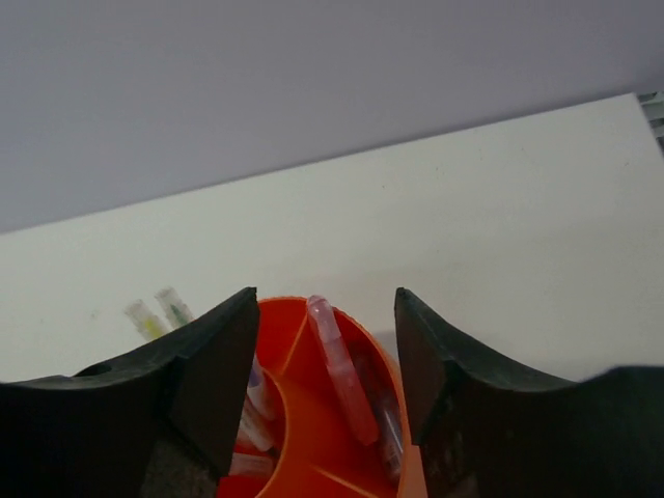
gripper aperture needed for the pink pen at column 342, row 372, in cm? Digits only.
1.2
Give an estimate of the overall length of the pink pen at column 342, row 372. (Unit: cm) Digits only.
7.6
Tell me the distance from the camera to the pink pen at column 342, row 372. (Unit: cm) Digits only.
19.8
